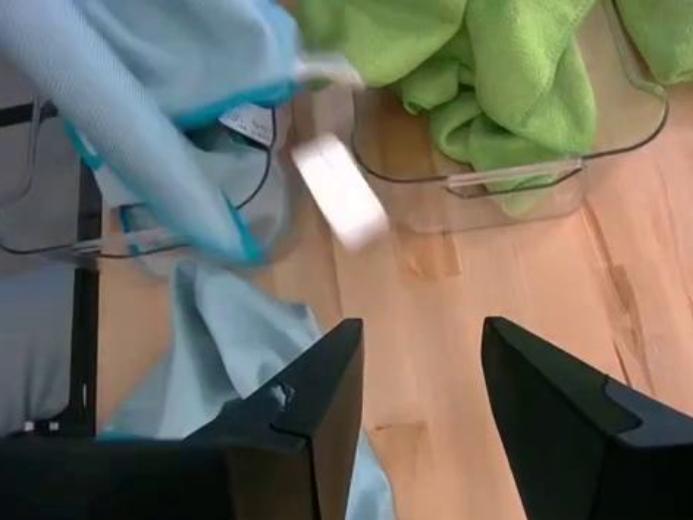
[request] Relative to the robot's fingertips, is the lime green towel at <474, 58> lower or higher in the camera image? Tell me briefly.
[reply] In the camera image, the lime green towel at <474, 58> appears higher than the robot's fingertips.
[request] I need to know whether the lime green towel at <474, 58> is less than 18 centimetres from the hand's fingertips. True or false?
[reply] False
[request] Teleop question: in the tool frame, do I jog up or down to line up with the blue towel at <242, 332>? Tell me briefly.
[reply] It's down in the gripper's frame.
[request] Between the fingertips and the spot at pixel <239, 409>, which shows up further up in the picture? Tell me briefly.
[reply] The fingertips are further up in the picture.
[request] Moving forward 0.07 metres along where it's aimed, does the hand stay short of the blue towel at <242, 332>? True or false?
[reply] True
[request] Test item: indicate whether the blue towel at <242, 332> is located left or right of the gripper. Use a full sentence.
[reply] Relative to the gripper, the blue towel at <242, 332> is on the left.
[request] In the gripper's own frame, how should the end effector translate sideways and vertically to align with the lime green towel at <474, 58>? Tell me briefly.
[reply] Shift 4.3 centimetres right and 7.2 centimetres up.
